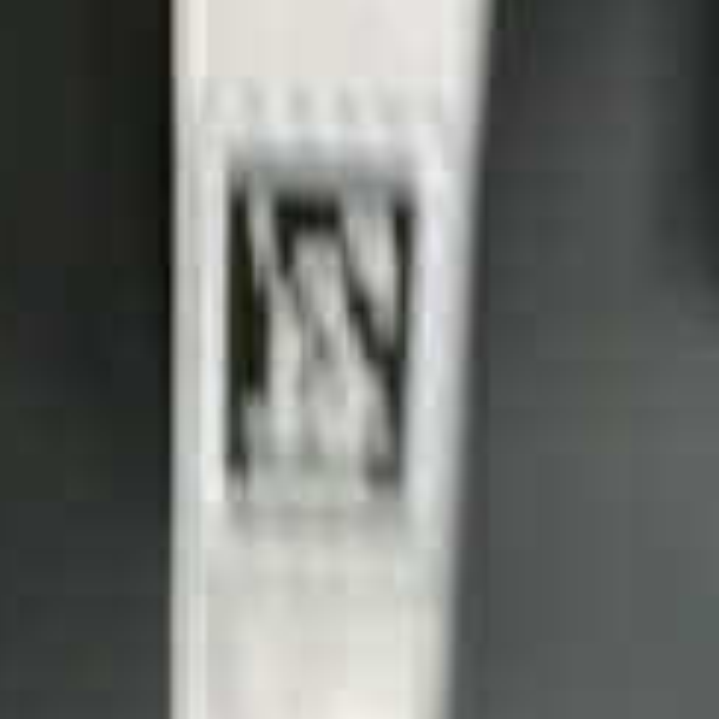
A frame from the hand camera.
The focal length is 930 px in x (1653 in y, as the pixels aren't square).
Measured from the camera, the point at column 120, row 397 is 122 millimetres away.
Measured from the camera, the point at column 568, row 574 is 135 millimetres away.
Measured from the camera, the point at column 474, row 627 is 134 millimetres away.
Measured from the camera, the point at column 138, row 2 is 113 millimetres away.
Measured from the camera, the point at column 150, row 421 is 123 millimetres away.
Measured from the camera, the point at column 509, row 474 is 131 millimetres away.
